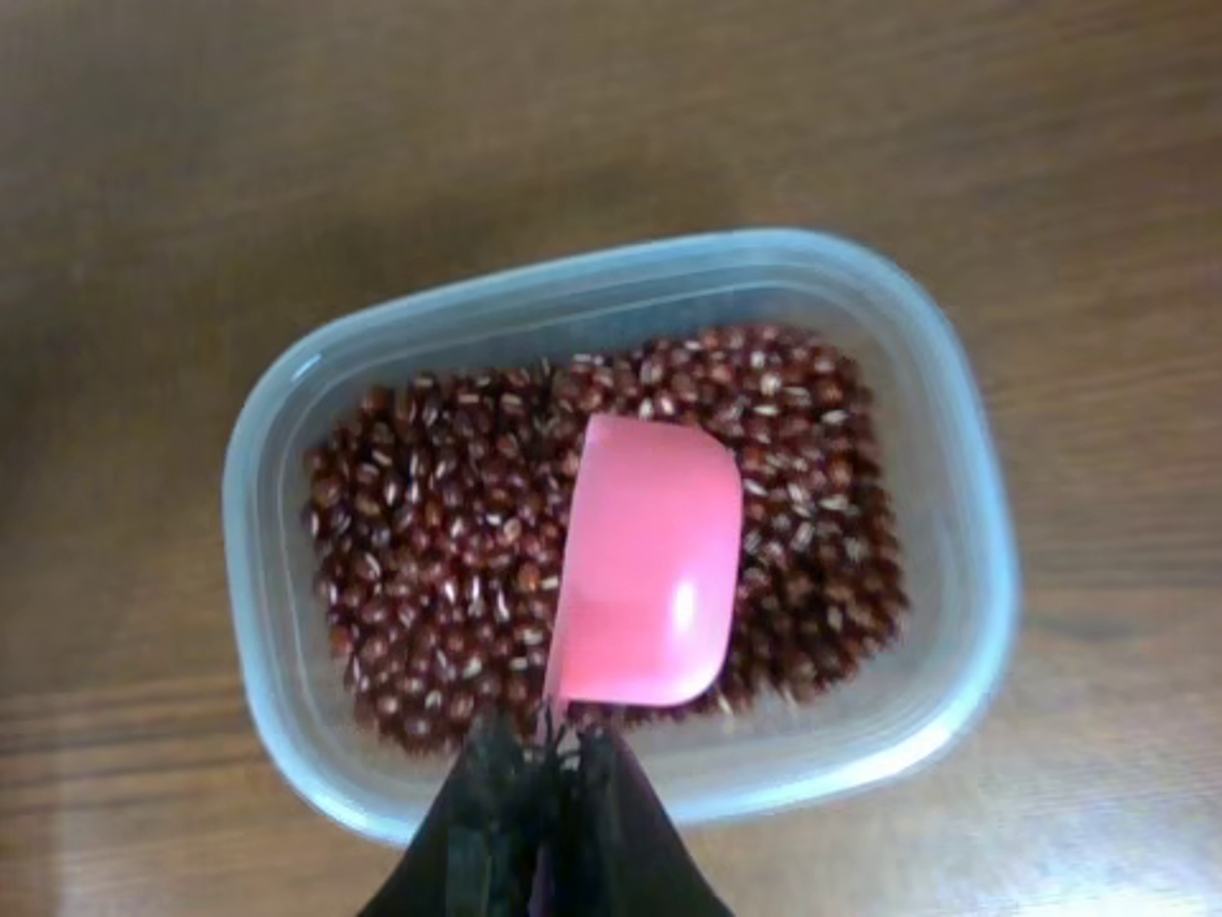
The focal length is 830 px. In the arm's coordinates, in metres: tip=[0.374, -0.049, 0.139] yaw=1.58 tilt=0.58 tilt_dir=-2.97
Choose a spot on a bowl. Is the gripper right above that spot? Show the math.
Bowl: pixel (770, 760)
Spot straight below the gripper: (621, 651)
Offset right in the picture ≈ 0.034 m
Offset up in the picture ≈ -0.016 m
Picture right, in the arm's axes = (cos(yaw), sin(yaw)) = (cos(1.58), sin(1.58)) = (-0.009, 1.000)
Picture up, in the arm's axes = (-sin(yaw), cos(yaw)) = (-1.000, -0.009)
Move = offset right × picture right + offset up × picture up = 0.034 × (-0.009, 1.000) + (-0.016) × (-1.000, -0.009) = (0.016, 0.034) m
New position = tip + move = (0.374, -0.049) + (0.016, 0.034) = (0.390, -0.015) m
Length of the move = √(0.016² + 0.034²) = 0.038 m
Lined up (within 0.02 m)? 0.038 ≥ 0.02, so no
